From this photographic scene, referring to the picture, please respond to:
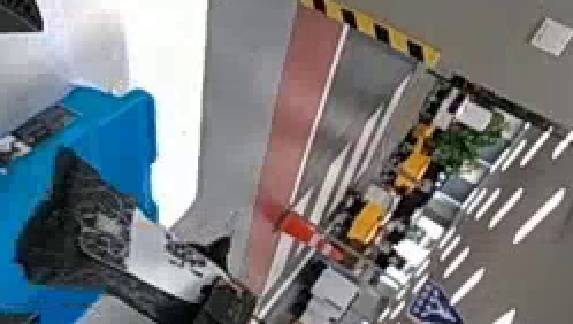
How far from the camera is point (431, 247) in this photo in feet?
33.45

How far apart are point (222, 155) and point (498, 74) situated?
1.53 metres

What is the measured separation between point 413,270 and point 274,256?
14.717 feet

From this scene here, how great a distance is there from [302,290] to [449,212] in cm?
348.7

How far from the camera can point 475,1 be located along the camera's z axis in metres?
2.28

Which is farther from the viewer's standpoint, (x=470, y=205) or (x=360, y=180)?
(x=470, y=205)

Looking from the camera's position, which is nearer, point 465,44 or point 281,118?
point 465,44

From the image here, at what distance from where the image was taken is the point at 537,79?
2324 millimetres

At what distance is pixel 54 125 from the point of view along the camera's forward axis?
1.407 feet

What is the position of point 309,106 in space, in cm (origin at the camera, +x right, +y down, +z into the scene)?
(17.1, -44.5, 409.1)

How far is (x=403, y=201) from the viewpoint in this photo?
1077.6 centimetres

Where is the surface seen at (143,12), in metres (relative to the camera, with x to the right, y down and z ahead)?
(-0.153, -0.160, 0.520)

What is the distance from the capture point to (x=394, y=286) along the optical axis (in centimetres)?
969.2

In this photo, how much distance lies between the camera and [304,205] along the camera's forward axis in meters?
6.17

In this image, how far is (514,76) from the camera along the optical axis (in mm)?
2365

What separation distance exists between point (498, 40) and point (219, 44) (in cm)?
122.7

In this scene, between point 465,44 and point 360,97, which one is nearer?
point 465,44

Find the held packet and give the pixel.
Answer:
(77,226)
